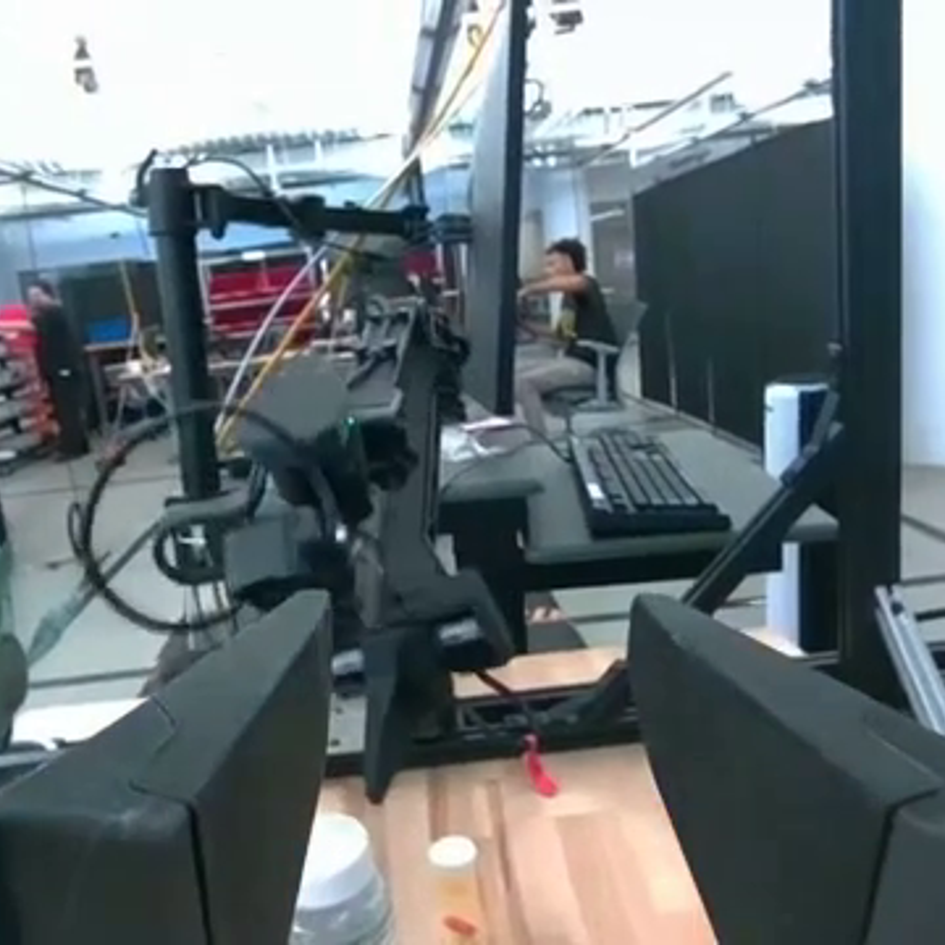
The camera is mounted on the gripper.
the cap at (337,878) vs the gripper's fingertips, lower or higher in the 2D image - Lower.
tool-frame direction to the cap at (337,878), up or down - Down.
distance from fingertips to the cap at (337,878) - 13 inches.
